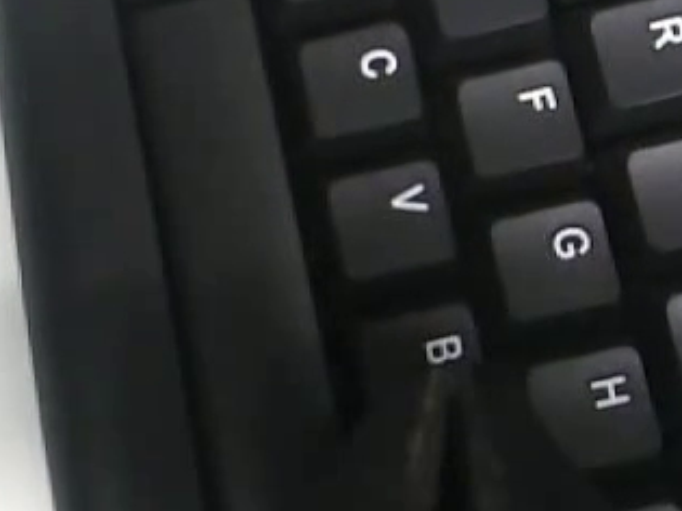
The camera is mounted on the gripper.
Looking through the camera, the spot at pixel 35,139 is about 148mm away.
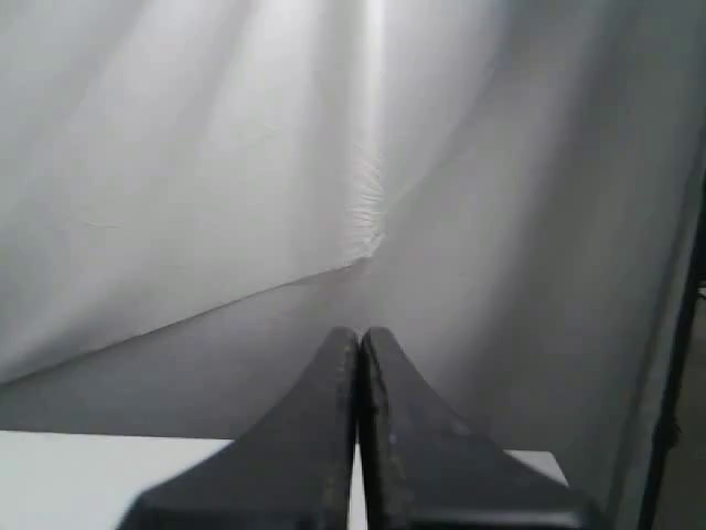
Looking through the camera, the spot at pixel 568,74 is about 804mm away.
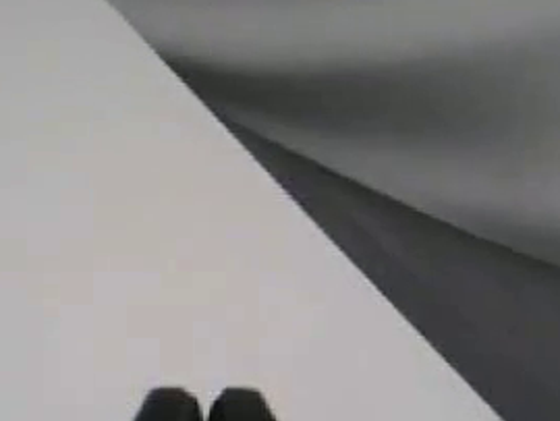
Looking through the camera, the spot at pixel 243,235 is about 765mm away.
